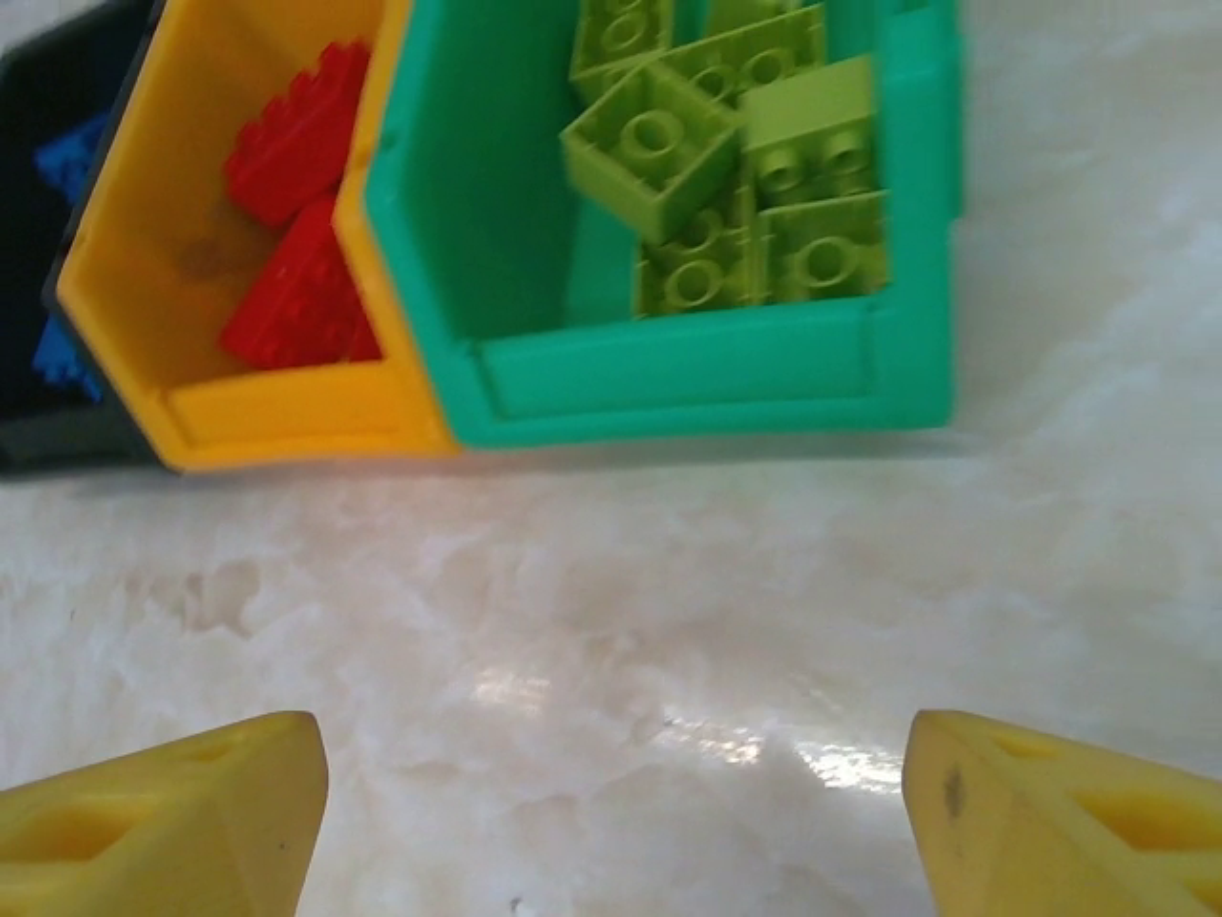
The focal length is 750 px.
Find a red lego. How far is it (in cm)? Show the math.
Pixel: (298, 316)
Opposite edges: (268, 265), (357, 324)
Size in the image = √((357 - 268)² + (324 - 265)²) = 107 px
Actual size ≈ 3.5 cm
Depth = focal length × actual size / size in the image = 750 × 3.5 / 107 = 24.5 cm
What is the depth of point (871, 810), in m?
0.158
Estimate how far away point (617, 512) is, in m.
0.209
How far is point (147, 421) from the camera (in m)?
0.239
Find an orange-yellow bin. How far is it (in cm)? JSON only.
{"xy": [163, 262], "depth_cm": 24.4}
